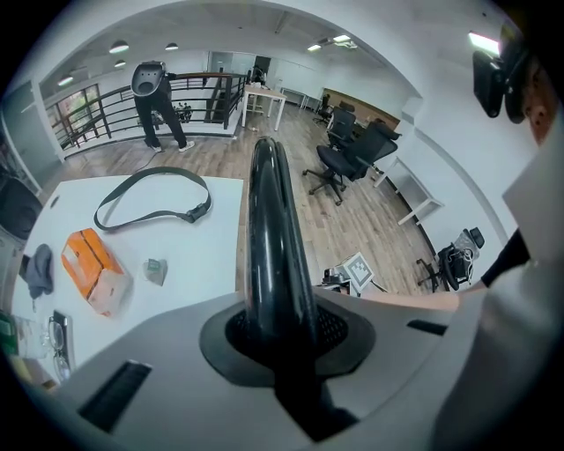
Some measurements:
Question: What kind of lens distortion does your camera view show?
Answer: It has a strong wide-angle, fisheye-like curve with dark corners.

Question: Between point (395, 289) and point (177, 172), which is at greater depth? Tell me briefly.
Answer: I think point (395, 289).

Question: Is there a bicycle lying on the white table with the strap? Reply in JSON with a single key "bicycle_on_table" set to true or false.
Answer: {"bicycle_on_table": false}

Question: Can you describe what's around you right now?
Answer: I'm in a bright, open room with white walls and a wood-look floor. A white table on the left holds a dark strap, an orange and white package and a few other small items, and there are black office chairs on the right. Farther back, someone in dark trousers stands near a dark railing.

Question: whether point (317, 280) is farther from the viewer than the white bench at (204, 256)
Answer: yes

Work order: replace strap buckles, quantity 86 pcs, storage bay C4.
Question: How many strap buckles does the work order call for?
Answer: 86 pcs

